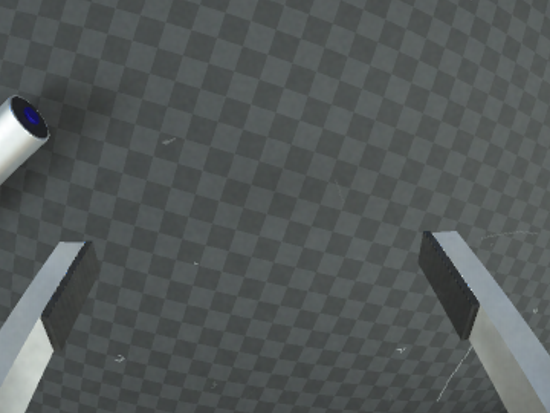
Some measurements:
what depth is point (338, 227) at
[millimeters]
About 152 millimeters.
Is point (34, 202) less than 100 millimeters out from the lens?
no
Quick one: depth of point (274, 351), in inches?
About 6.5 inches from the camera.
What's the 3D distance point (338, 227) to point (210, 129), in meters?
About 0.057 meters.
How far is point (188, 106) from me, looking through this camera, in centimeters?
I'd say 12.9 centimeters.
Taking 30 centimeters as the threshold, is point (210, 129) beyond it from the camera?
no
